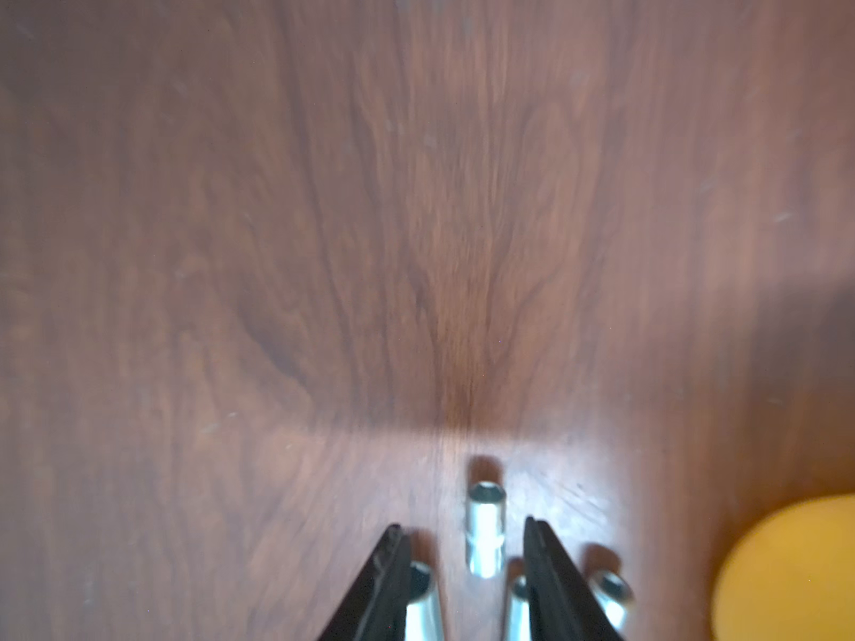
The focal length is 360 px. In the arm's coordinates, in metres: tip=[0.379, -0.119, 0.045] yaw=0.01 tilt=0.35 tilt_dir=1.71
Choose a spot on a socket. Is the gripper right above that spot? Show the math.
Socket: pixel (485, 530)
Where the gripper would land: (477, 462)
Gap right in the image ≈ 0.003 m
Gap up in the image ≈ -0.021 m
Image right, in the arm's axes = (cos(yaw), sin(yaw)) = (cos(0.01), sin(0.01)) = (1.000, 0.010)
Image up, in the arm's axes = (-sin(yaw), cos(yaw)) = (-0.010, 1.000)
Move = gap right × image right + gap up × image up = 0.003 × (1.000, 0.010) + (-0.021) × (-0.010, 1.000) = (0.003, -0.021) m
Target = tip + move = (0.379, -0.119) + (0.003, -0.021) = (0.382, -0.140) m
Length of the move = √(0.003² + (-0.021)²) = 0.021 m
Lined up (within 0.02 m)? 0.021 ≥ 0.02, so no
